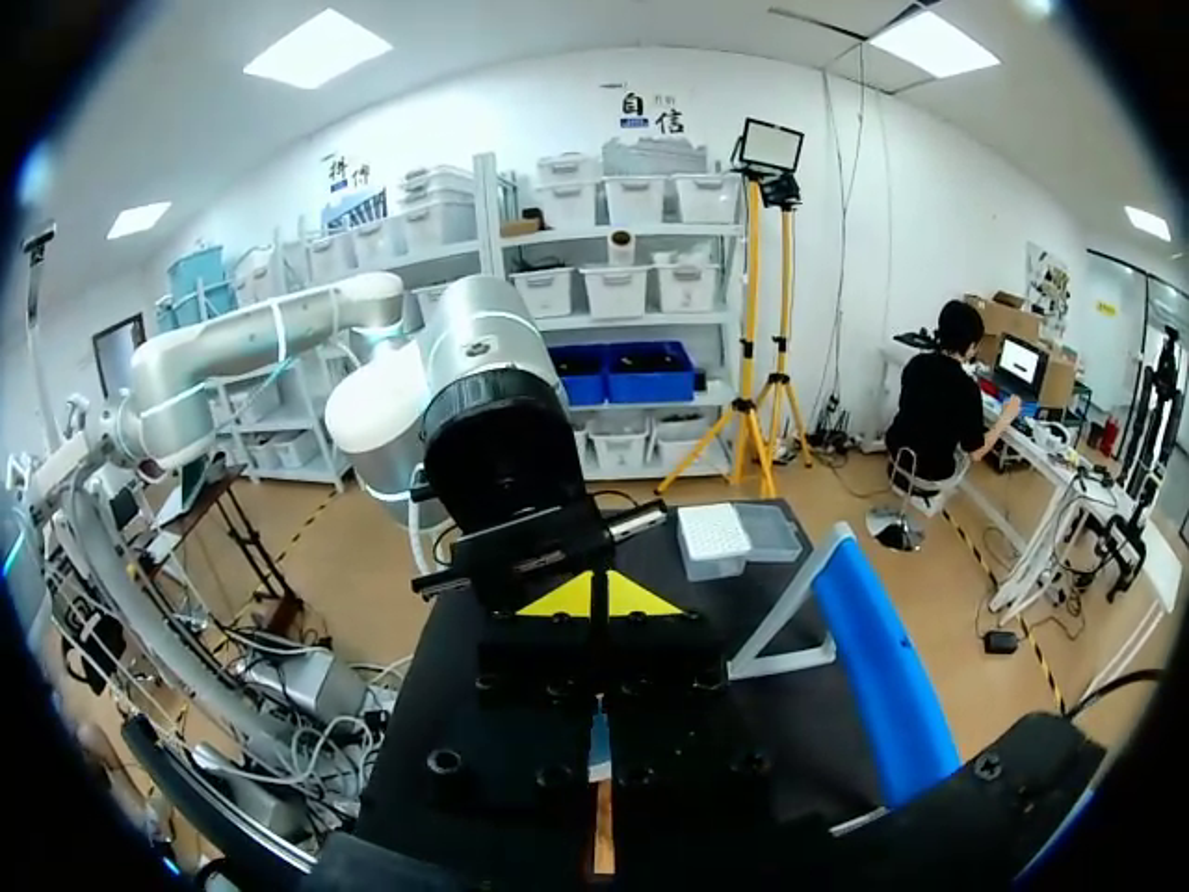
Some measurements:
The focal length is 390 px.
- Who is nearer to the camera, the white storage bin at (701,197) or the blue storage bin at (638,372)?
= white storage bin
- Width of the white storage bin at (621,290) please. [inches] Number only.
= 9.8
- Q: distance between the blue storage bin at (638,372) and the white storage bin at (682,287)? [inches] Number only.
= 20.5
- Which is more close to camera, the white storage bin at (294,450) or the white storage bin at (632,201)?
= white storage bin at (632,201)
